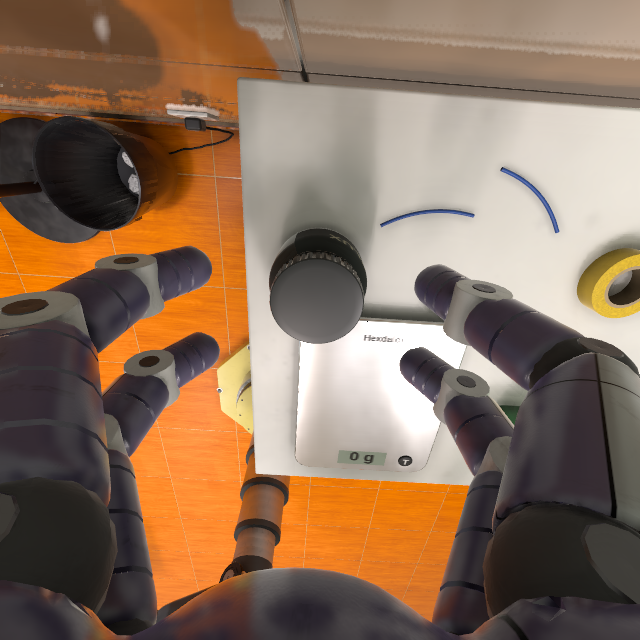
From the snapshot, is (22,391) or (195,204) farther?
(195,204)

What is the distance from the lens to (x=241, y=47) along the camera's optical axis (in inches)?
8.63

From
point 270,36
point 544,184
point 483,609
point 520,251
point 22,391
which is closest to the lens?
point 22,391

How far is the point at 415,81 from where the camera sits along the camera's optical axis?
27.8 cm

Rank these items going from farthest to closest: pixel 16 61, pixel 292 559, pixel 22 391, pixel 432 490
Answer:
pixel 292 559 > pixel 432 490 > pixel 16 61 > pixel 22 391

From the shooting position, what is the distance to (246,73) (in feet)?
0.96

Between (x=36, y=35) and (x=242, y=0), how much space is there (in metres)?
0.19

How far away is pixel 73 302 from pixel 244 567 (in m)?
0.89

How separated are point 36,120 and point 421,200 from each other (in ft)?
4.09

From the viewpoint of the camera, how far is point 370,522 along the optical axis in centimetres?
190.3

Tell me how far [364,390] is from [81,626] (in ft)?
1.03

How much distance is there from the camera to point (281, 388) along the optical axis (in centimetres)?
36.4

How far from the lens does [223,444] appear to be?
62.80 inches

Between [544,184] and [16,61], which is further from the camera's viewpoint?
[16,61]

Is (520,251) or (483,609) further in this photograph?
(520,251)

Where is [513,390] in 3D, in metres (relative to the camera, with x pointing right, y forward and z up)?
(0.225, 0.361, -0.082)

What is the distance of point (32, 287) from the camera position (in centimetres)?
119.9

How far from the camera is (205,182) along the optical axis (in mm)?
1016

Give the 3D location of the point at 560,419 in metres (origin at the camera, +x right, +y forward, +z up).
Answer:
(0.057, 0.074, -0.024)

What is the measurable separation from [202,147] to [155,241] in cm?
36.8

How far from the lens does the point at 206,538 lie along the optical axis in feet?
6.59

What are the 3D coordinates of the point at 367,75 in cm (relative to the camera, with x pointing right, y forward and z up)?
(4.1, 26.8, 21.1)

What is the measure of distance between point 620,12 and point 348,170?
16.1cm
